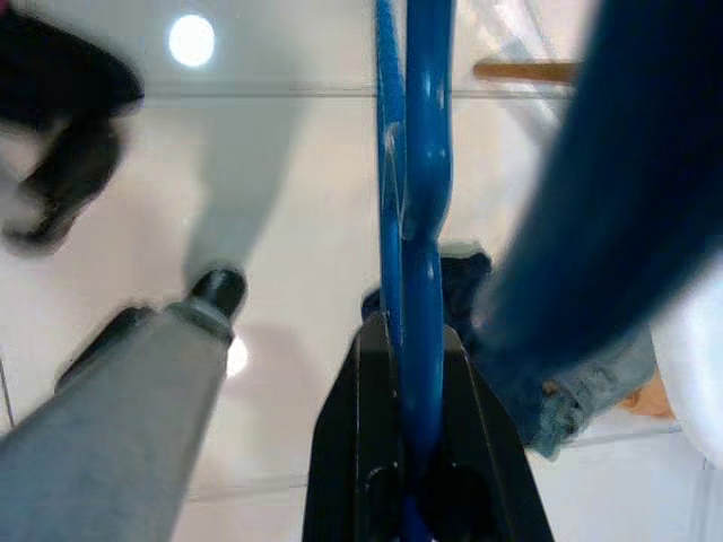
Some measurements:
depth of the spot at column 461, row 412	7.2 centimeters
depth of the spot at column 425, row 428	6.9 centimeters
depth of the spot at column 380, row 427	6.8 centimeters
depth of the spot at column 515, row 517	6.0 centimeters
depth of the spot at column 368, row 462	6.3 centimeters
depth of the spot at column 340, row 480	6.3 centimeters
